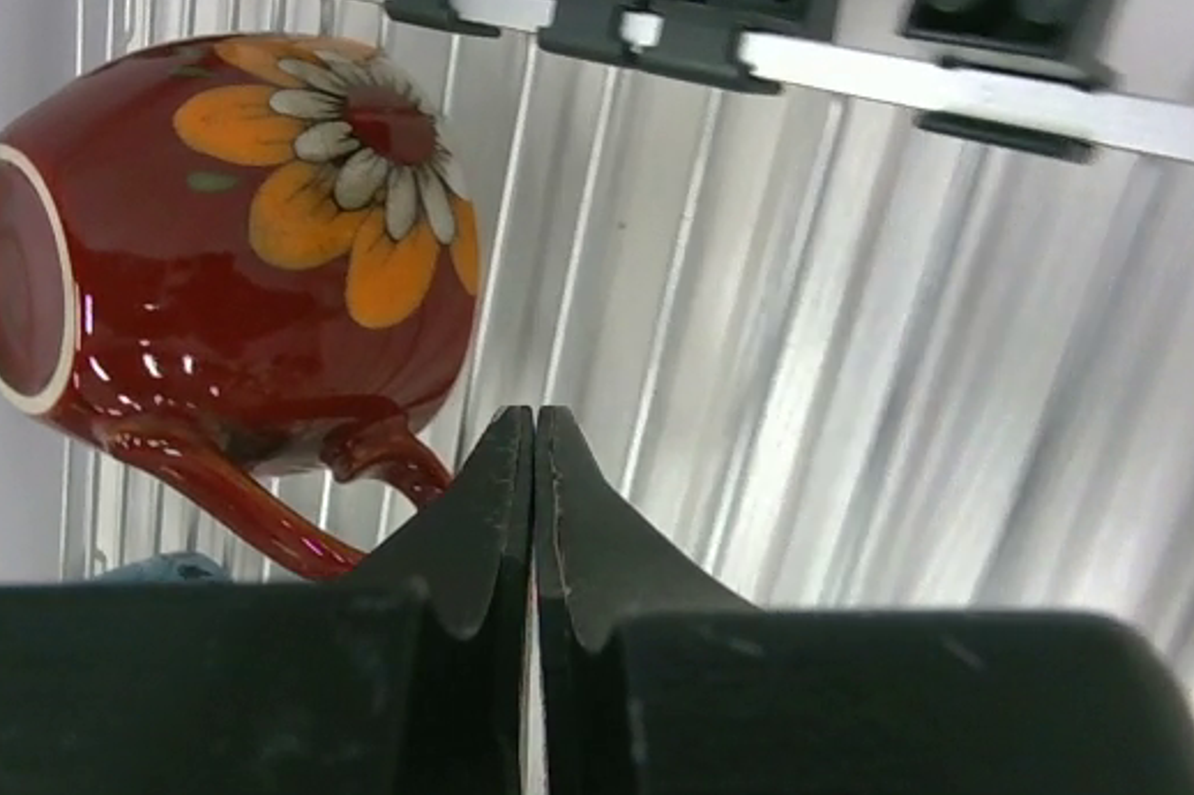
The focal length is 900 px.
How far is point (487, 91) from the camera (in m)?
0.259
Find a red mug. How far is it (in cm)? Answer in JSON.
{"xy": [220, 243], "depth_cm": 17.2}
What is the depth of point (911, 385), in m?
0.191
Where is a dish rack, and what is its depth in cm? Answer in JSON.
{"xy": [824, 323], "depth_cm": 20.2}
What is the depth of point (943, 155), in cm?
18.2
